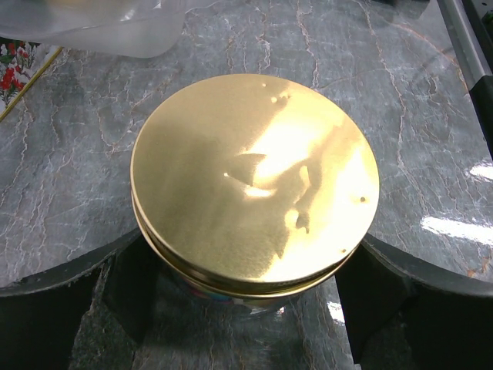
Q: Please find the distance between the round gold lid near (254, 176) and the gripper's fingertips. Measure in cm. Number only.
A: 6.0
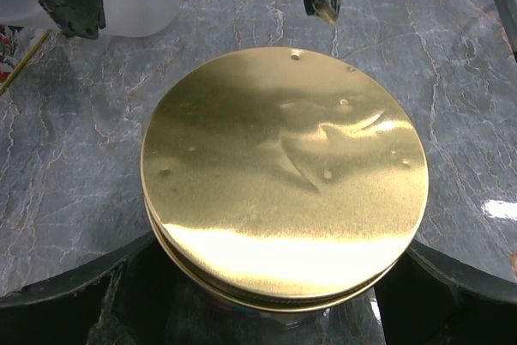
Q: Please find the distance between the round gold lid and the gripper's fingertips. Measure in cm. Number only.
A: 6.4
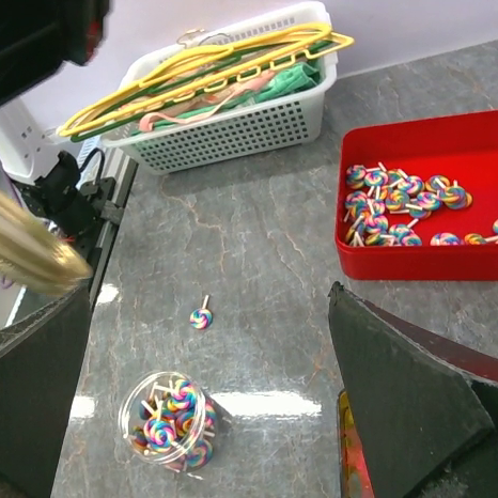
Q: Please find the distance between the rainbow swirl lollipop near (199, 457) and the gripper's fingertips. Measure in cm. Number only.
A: 30.1
